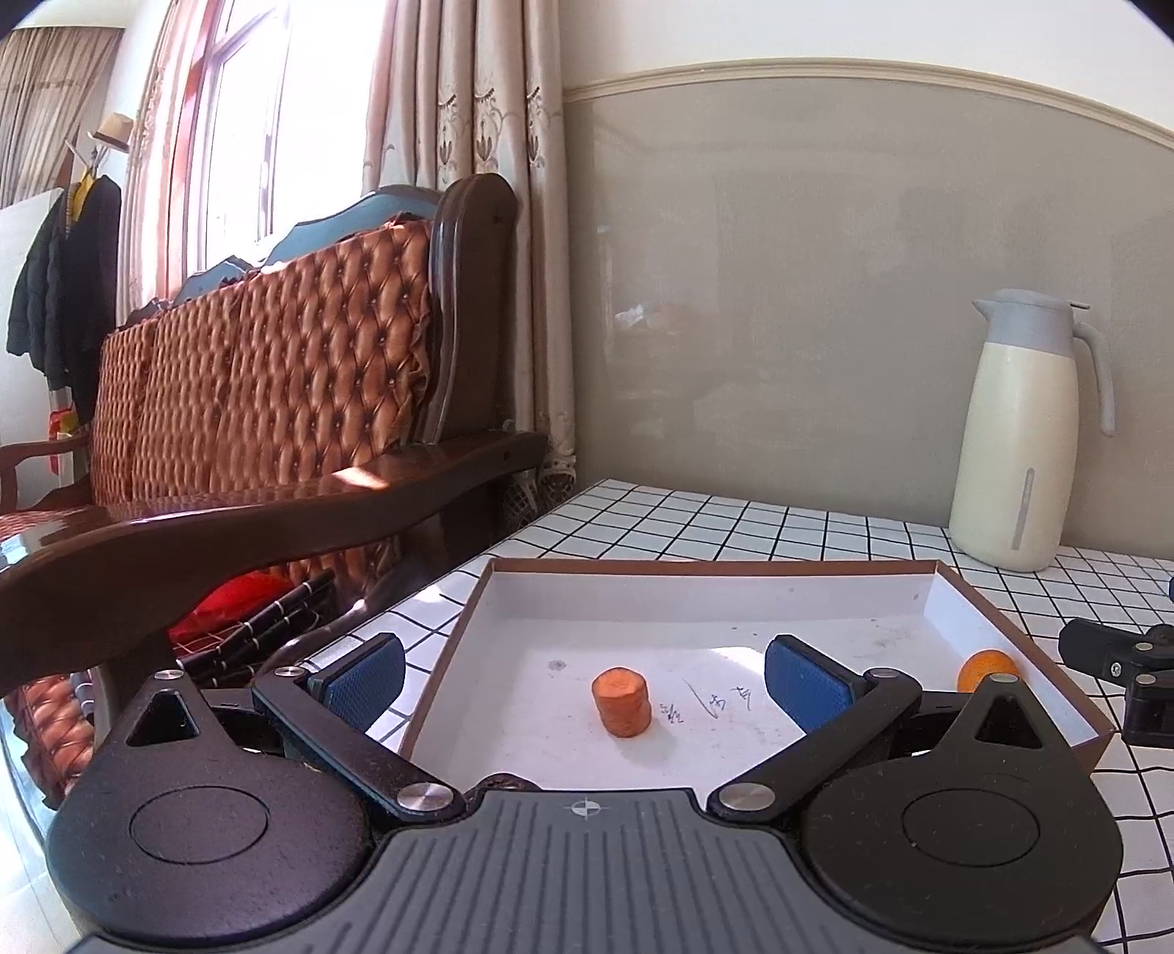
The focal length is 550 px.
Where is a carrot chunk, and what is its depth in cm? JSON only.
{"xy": [622, 700], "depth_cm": 25.7}
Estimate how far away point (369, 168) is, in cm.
68.8
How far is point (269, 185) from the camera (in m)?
1.081
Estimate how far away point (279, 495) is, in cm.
37.2
